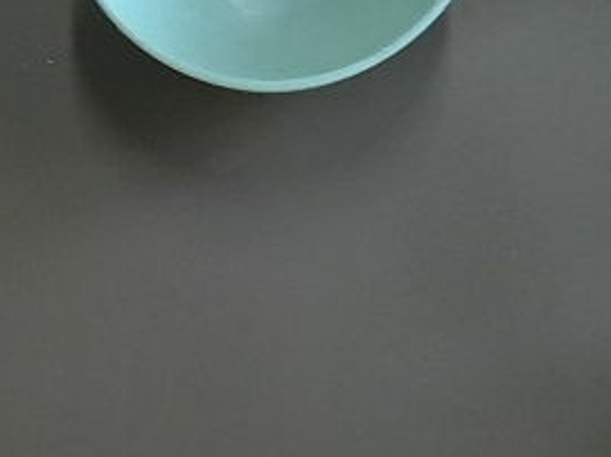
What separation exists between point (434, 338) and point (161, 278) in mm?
99

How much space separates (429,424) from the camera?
0.369 m

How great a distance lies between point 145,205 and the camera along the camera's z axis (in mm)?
377

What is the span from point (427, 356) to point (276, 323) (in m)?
0.054

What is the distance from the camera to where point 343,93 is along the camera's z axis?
381 millimetres

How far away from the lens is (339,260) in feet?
1.230

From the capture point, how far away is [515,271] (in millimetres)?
375

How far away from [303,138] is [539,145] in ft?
0.273

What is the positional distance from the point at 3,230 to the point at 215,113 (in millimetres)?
89

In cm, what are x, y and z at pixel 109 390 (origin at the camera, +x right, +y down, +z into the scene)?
(-7.1, 5.9, 36.9)

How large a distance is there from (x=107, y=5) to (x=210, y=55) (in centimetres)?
4.0

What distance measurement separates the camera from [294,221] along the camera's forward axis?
1.235 feet

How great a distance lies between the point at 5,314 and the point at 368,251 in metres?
0.134

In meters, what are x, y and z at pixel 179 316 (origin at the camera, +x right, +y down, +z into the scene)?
(-0.045, 0.032, 0.372)

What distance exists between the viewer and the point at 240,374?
370 mm

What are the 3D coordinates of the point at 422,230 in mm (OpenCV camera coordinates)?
(41, 1, 376)

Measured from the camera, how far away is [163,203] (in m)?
0.377

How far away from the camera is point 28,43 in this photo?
0.383 metres
